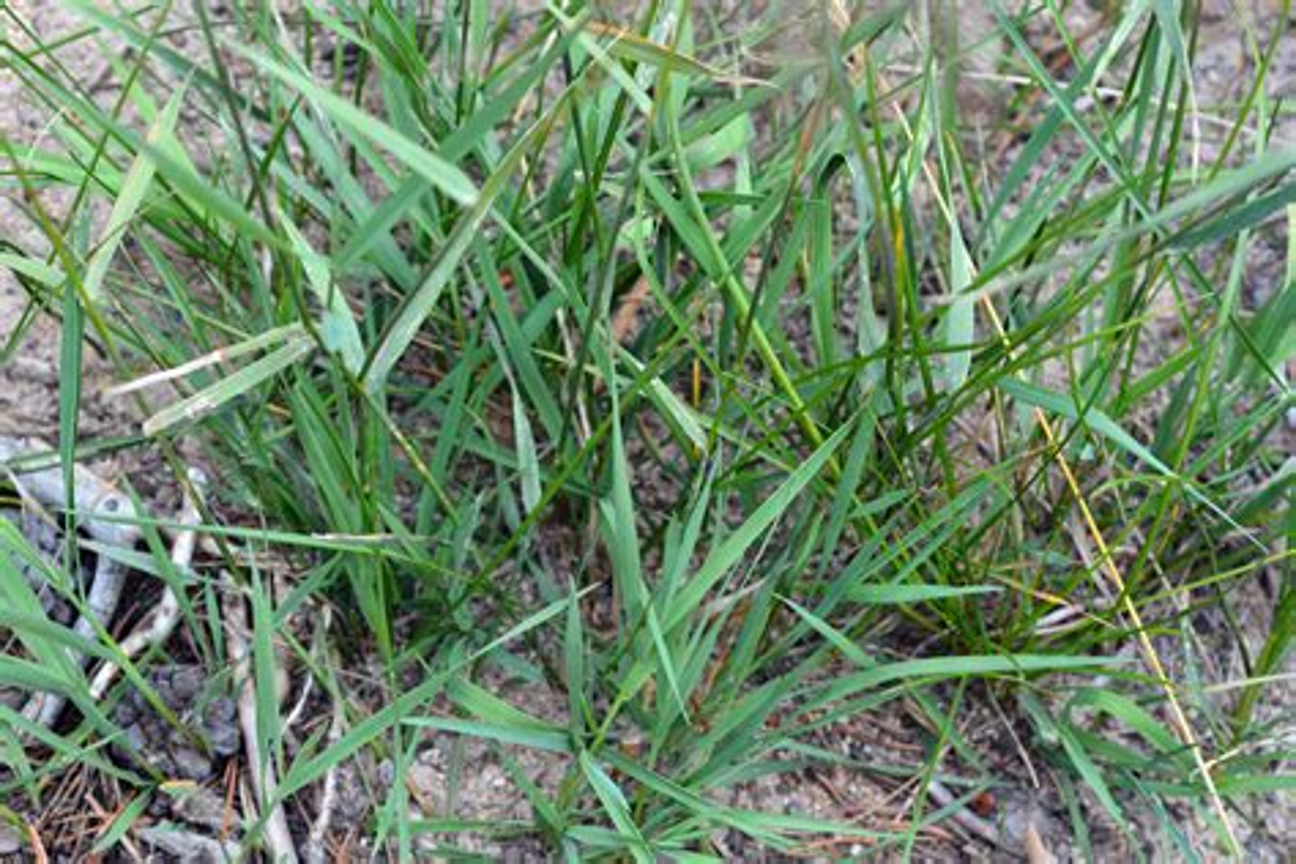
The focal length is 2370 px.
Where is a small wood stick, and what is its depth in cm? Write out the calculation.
Position in the image: (168, 597)
Edges: (99, 698), (206, 479)
Size in the image = sqrt((206 - 99)**2 + (698 - 479)**2) = 244 px
Actual size ~ 9.0 cm
Depth = focal length * actual size / size in the image = 2370 * 9.0 / 244 = 87.4 cm
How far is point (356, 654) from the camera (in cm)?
89.8
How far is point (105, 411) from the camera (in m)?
0.93
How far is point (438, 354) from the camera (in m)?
0.93
